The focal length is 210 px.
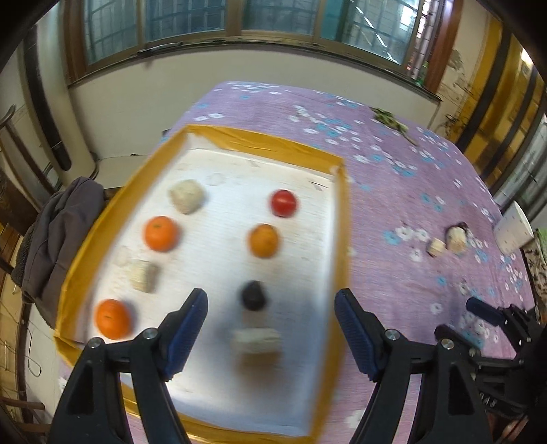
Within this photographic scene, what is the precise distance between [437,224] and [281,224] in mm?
263

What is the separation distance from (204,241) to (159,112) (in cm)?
143.1

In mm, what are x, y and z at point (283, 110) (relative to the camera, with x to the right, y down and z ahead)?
(29, -263, 389)

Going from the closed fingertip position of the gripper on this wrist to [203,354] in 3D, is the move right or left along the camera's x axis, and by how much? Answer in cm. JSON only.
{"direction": "left", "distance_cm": 5.4}

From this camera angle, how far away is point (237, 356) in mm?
150

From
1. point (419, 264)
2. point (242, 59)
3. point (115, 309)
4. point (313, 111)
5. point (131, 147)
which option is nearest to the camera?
point (115, 309)

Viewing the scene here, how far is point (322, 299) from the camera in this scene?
0.188 metres

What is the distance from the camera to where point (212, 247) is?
0.666 ft

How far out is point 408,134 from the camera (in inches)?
17.83

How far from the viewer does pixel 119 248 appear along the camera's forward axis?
0.182 meters

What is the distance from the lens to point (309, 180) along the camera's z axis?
0.904 feet

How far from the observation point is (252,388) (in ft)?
0.446

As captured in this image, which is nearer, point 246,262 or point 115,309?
point 115,309

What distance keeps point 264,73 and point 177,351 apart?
129.5cm

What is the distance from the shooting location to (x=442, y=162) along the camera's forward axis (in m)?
0.410

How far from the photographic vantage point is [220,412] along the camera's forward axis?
12.0 cm

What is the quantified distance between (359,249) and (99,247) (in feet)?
0.905

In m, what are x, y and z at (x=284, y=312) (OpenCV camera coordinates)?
(0.013, 0.068, 0.177)

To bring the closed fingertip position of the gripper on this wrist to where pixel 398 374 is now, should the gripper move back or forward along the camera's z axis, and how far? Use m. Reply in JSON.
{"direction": "back", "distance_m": 0.081}

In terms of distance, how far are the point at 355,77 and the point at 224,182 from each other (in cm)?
119.5

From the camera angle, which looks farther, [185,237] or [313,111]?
[313,111]

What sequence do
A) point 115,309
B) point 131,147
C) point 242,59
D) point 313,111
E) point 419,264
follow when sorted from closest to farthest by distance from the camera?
1. point 115,309
2. point 419,264
3. point 313,111
4. point 242,59
5. point 131,147

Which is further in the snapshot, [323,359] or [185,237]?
[185,237]

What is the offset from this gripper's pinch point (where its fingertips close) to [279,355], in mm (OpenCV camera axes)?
(8, 65, 25)

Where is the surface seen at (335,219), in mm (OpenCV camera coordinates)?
(76, -19, 235)

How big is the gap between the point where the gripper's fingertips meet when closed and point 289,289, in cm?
6.4

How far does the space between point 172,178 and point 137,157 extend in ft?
5.366
